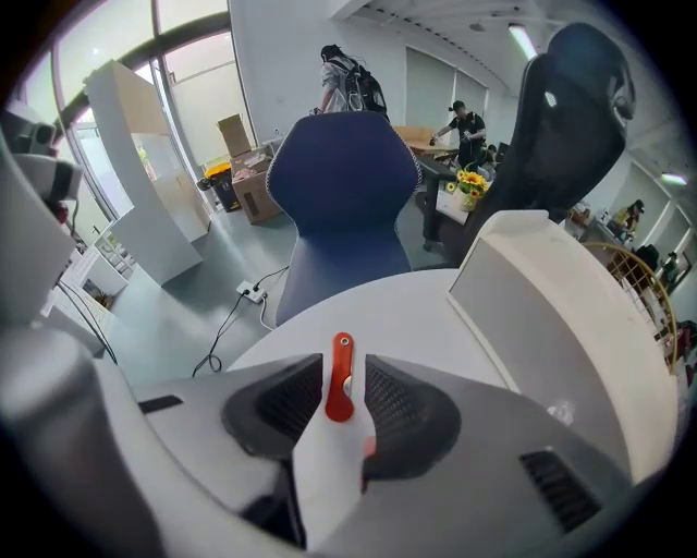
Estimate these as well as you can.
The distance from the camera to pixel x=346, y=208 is 52.7 cm.
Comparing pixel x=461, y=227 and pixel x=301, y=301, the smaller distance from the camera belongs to pixel x=301, y=301.
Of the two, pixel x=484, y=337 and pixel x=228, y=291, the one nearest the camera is pixel x=484, y=337.
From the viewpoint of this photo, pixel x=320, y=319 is 14.1 cm away.
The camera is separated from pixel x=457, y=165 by 235.3 cm.
